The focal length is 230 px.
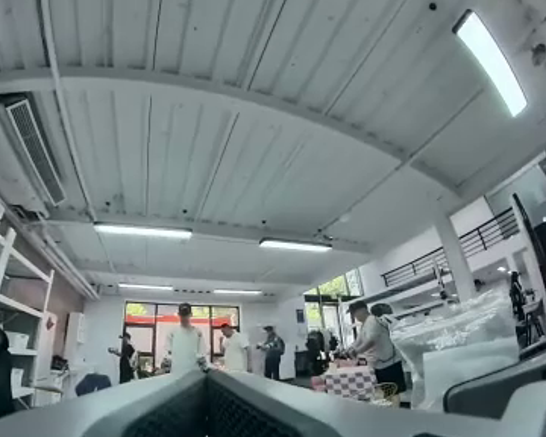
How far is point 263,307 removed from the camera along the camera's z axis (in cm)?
569.1

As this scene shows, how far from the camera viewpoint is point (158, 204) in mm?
2779

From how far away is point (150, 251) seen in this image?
12.372 ft

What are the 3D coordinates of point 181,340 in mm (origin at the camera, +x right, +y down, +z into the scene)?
(-989, 1385, 2190)

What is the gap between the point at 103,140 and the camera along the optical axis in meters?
1.806

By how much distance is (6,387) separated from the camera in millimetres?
536

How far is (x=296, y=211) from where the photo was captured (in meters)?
3.490

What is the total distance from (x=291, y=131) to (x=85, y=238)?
361.2 cm

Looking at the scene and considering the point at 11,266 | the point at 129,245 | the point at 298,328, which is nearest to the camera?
the point at 11,266

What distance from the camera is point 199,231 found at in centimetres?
318.5

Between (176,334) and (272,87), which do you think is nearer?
(272,87)

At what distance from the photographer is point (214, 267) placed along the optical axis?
482.8 centimetres

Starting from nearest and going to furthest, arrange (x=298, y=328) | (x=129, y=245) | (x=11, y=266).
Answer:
(x=11, y=266) < (x=129, y=245) < (x=298, y=328)

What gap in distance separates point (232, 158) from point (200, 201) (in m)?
0.805

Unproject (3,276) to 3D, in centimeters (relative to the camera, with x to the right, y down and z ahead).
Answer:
(-310.5, 55.5, 142.7)

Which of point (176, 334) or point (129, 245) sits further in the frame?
point (129, 245)

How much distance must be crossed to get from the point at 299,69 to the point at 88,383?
12.142ft

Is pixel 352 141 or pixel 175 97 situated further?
pixel 352 141

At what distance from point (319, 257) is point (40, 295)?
544.2 centimetres

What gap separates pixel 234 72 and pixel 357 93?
1078mm

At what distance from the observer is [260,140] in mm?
2307

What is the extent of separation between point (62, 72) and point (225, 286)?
16.352ft

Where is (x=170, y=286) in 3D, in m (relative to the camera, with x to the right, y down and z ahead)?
(-2.386, 1.583, 4.853)
